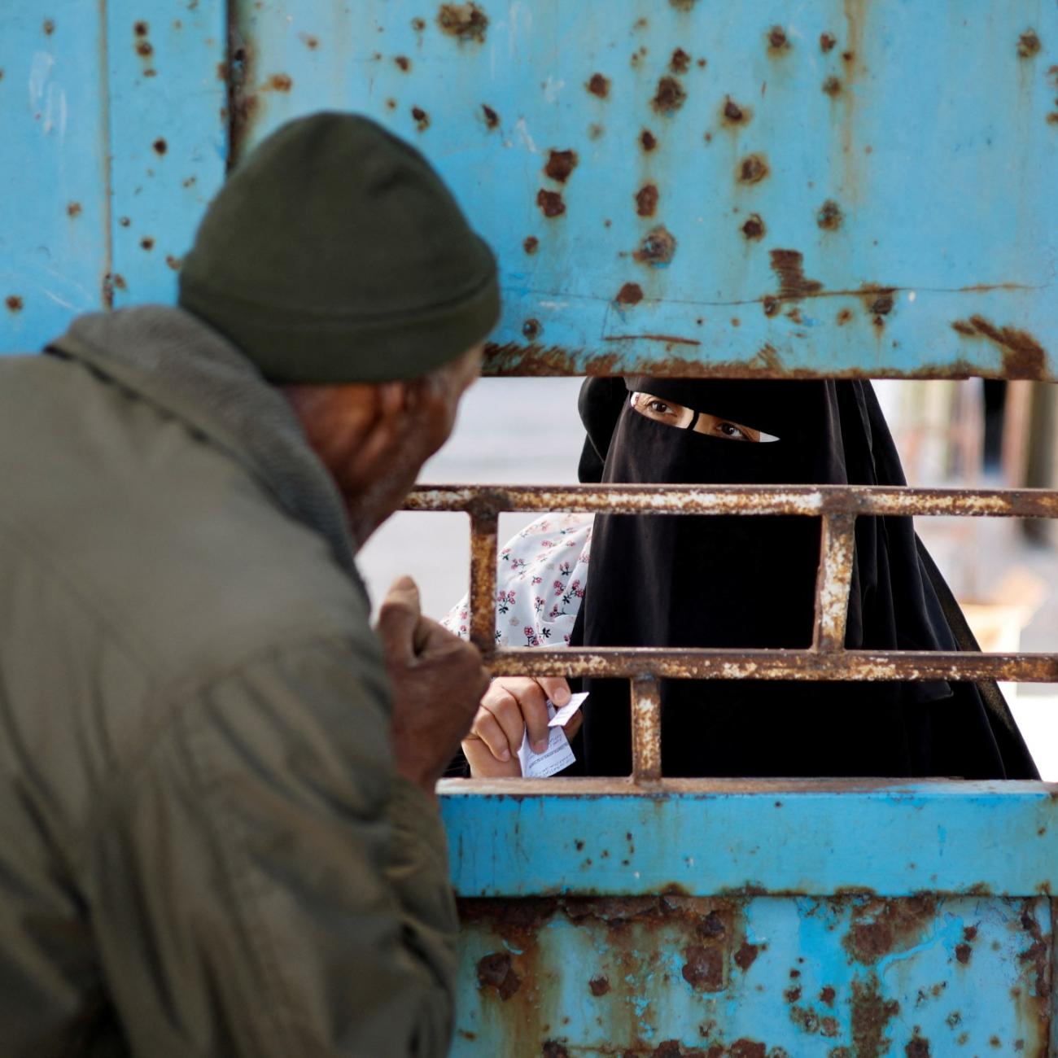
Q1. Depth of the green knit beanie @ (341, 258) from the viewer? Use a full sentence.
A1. Relative to the camera, the green knit beanie @ (341, 258) sits at a depth of 1.31 meters.

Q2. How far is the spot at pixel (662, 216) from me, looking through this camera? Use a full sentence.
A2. Looking through the camera, the spot at pixel (662, 216) is about 1.63 meters away.

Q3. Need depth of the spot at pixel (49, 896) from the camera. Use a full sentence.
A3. The spot at pixel (49, 896) appears at a camera distance of 1.22 meters.

